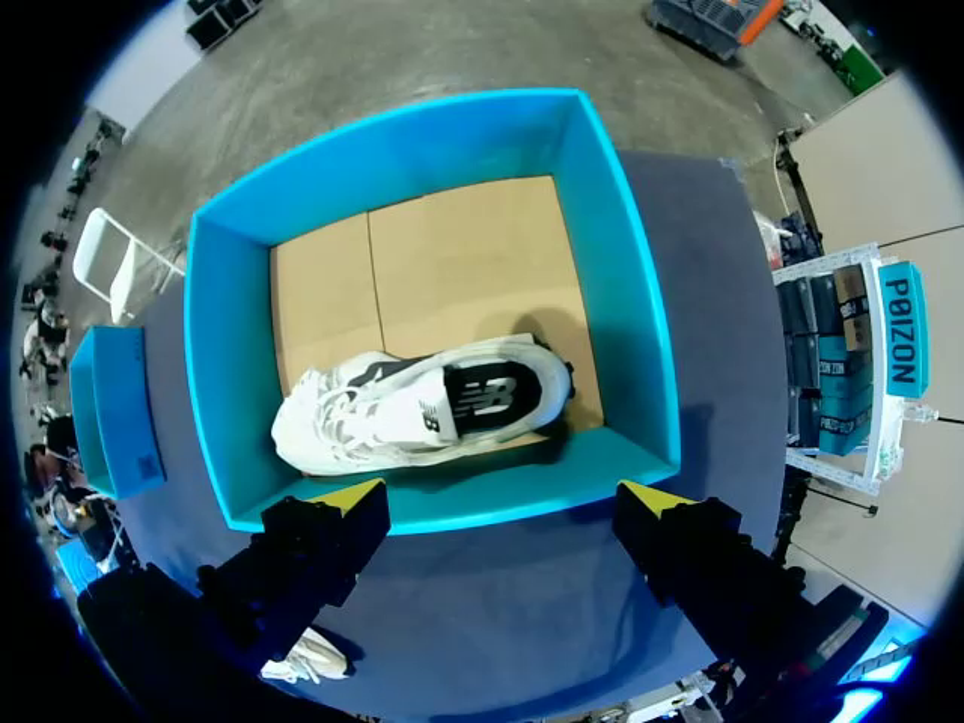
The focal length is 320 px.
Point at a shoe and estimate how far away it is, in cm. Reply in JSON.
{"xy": [377, 413], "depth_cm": 22.9}
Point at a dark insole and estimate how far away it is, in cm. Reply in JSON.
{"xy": [490, 395], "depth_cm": 27.2}
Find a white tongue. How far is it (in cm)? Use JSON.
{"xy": [413, 414], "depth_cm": 22.2}
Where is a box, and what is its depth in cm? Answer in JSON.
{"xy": [407, 154], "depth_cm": 22.5}
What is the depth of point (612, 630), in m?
0.334
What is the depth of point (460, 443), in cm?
23.0
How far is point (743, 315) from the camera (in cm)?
32.8
